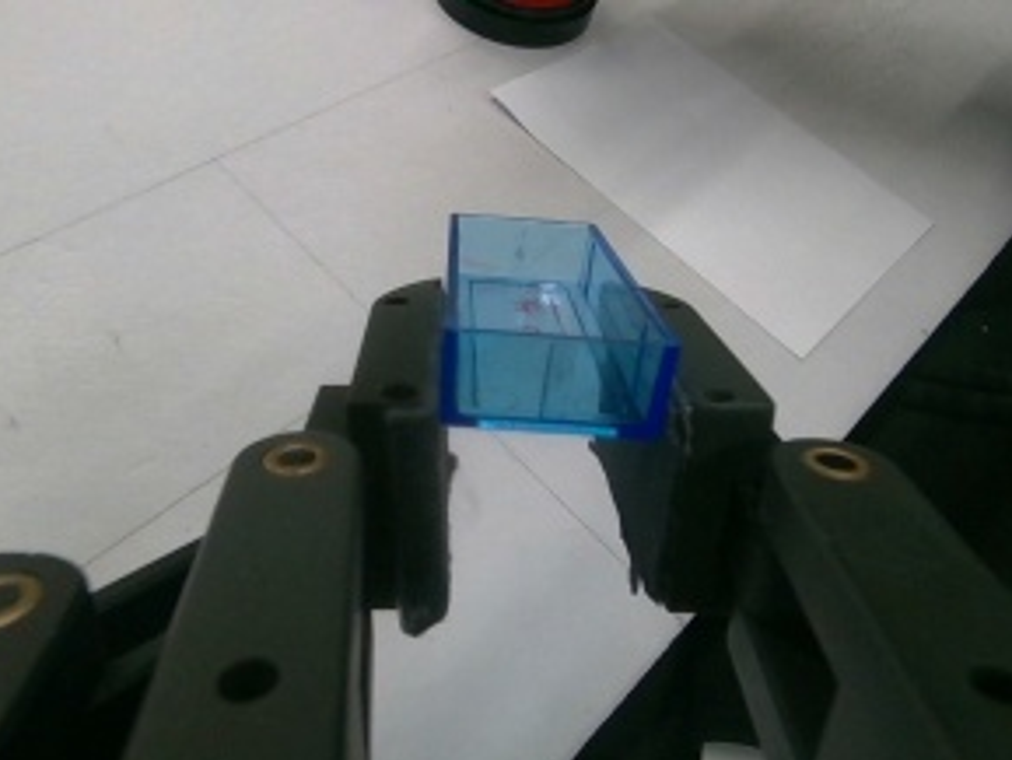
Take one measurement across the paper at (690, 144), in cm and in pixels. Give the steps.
True size ≈ 14.5 cm
Edge pixels: (582, 54), (867, 291)
Size in the image = √((867 - 582)² + (291 - 54)²) = 371 px
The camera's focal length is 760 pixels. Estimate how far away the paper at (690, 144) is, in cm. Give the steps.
Distance = focal length × true size / size in the image = 760 × 14.5 / 371 = 29.7 cm
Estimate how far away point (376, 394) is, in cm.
8.6
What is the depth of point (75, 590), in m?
0.06
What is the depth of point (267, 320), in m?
0.22
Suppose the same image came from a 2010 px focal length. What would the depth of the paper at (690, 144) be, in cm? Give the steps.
Distance = focal length × true size / size in the image = 2010 × 14.5 / 371 = 78.6 cm
